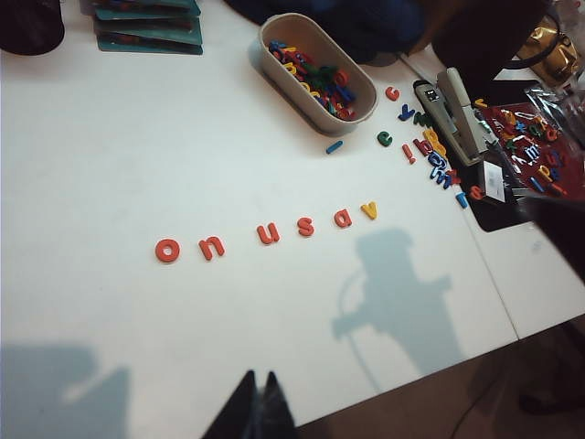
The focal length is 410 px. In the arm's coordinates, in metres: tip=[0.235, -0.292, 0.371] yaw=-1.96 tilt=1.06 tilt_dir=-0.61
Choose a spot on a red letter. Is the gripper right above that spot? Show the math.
Red letter: pixel (214, 241)
Spot straight below the gripper: (149, 435)
Error right in the picture: about 0.031 m
Error up in the picture: about 0.192 m
Picture right, in the arm's axes = (cos(yaw), sin(yaw)) = (cos(-1.96), sin(-1.96)) = (-0.379, -0.925)
Picture up, in the arm's axes = (-sin(yaw), cos(yaw)) = (0.925, -0.379)
Move = error right * picture right + error up * picture up = 0.031 * (-0.379, -0.925) + 0.192 * (0.925, -0.379) = (0.166, -0.101) m
Goal = tip + move = (0.235, -0.292) + (0.166, -0.101) = (0.401, -0.393) m
Distance to move = sqrt(0.166^2 + (-0.101)^2) = 0.194 m
Lined up (within 0.02 m)? 0.194 >= 0.02, so no
